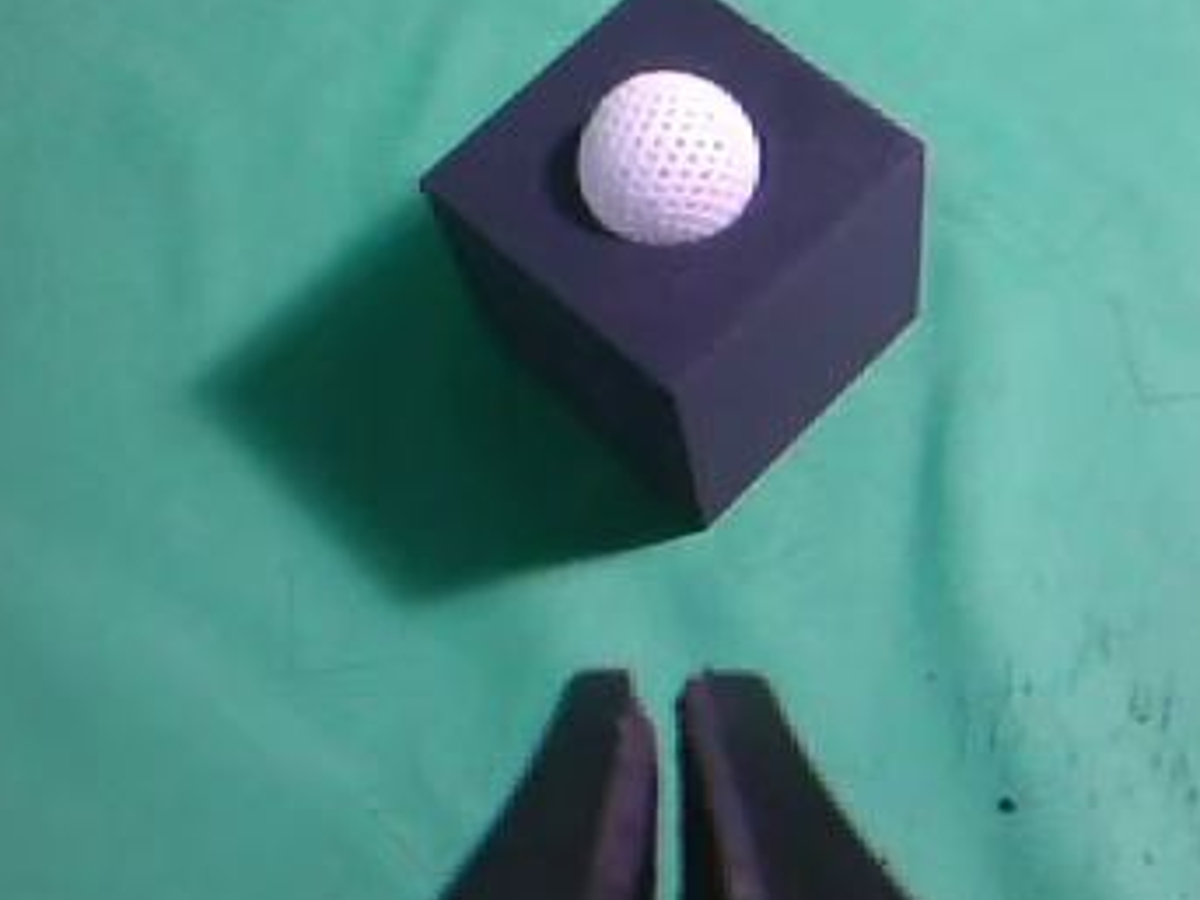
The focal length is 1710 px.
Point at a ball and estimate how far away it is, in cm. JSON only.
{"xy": [669, 159], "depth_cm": 36.7}
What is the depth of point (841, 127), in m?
0.38
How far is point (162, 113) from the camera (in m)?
0.51
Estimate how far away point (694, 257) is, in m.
0.37
